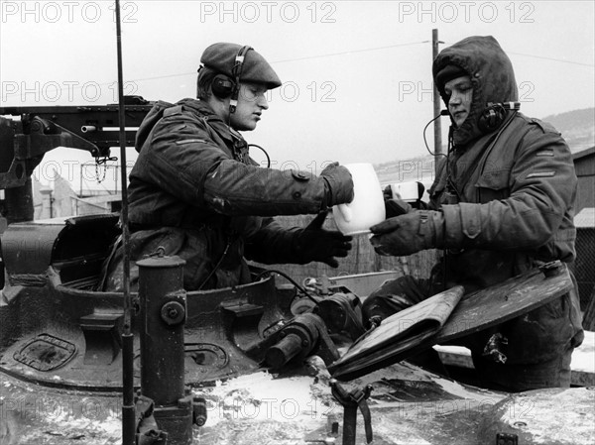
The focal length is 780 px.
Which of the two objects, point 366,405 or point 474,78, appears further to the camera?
point 474,78

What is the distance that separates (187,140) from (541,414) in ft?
6.23

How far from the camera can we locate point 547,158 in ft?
11.5

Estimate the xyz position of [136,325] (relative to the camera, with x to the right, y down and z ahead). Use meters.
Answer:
(-0.72, 0.46, 3.47)

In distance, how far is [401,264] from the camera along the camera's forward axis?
1252 centimetres

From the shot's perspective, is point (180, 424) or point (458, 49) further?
point (458, 49)

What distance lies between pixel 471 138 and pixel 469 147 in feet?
0.19

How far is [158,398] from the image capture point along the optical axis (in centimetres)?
248

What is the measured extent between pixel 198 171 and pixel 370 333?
3.36 ft

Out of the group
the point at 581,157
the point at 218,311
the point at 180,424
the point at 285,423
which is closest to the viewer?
the point at 180,424

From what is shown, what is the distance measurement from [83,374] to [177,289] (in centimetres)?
110

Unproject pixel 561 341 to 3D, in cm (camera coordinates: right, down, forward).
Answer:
(125, 56, 368)

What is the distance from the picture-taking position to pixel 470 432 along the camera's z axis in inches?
110

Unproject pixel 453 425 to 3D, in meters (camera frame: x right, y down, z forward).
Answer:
(0.57, 0.75, 2.87)

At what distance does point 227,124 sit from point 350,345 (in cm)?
132

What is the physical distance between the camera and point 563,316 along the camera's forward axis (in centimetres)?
367

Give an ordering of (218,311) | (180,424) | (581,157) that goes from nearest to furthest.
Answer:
(180,424) → (218,311) → (581,157)

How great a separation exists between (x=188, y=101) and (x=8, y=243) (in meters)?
1.16

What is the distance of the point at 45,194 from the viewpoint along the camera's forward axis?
20297 millimetres

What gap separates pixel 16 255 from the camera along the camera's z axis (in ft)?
12.8

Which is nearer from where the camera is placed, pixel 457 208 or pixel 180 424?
pixel 180 424

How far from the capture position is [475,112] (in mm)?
3814

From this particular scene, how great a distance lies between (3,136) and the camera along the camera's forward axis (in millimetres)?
10375
